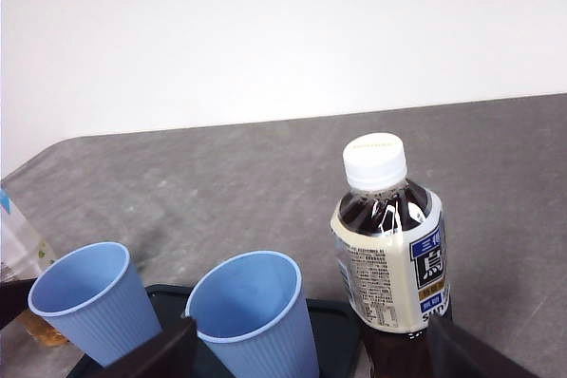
[INFO] L/R offset to the bottle at pixel (387, 222): Right: 4 cm.
